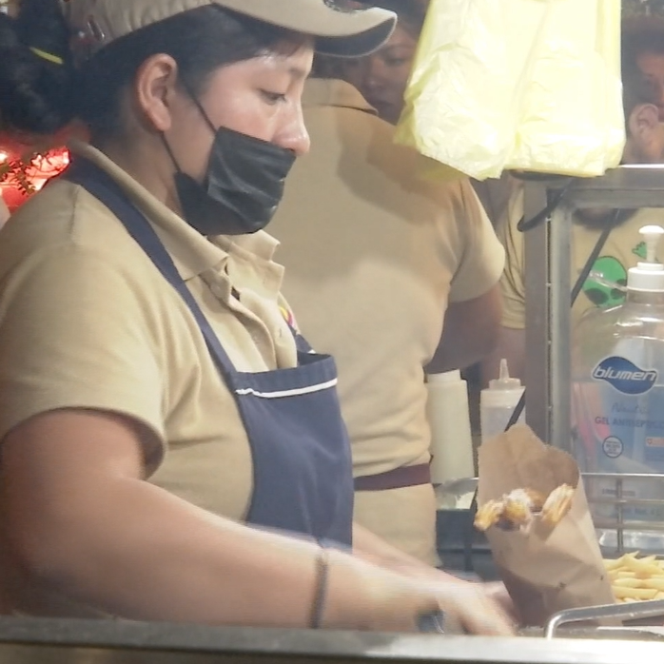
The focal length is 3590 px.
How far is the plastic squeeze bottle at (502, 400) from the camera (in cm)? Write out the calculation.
Edges: (505, 358), (483, 441)
Actual size ≈ 8.9 cm
Size in the image = √((505 − 483)² + (441 − 358)²) = 86 px
Distance from the camera = focal length × actual size / size in the image = 3590 × 8.9 / 86 = 371.5 cm
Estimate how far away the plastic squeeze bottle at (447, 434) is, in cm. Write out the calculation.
Edges: (446, 372), (453, 481)
Actual size ≈ 11.3 cm
Size in the image = √((453 − 446)² + (481 − 372)²) = 109 px
Distance from the camera = focal length × actual size / size in the image = 3590 × 11.3 / 109 = 372.2 cm
